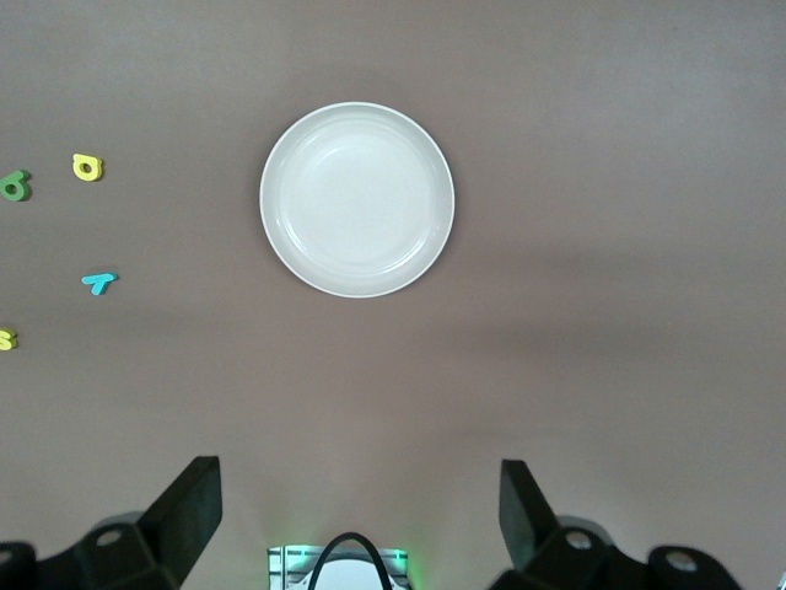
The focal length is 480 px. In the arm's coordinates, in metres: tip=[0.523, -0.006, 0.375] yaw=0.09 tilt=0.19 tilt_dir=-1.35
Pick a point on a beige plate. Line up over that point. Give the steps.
Beige plate: at (356, 199)
Spot straight below the gripper: (373, 248)
Error right in the picture ≈ -0.016 m
Error up in the picture ≈ 0.053 m
Picture right, in the arm's axes = (cos(yaw), sin(yaw)) = (cos(0.09), sin(0.09)) = (0.996, 0.090)
Picture up, in the arm's axes = (-sin(yaw), cos(yaw)) = (-0.090, 0.996)
Move = error right × picture right + error up × picture up = -0.016 × (0.996, 0.090) + 0.053 × (-0.090, 0.996) = (-0.021, 0.051) m
Goal = tip + move = (0.523, -0.006) + (-0.021, 0.051) = (0.502, 0.045) m
Distance to move = √((-0.021)² + 0.051²) = 0.055 m
Already lined up (within 0.02 m)? 0.055 ≥ 0.02, so no
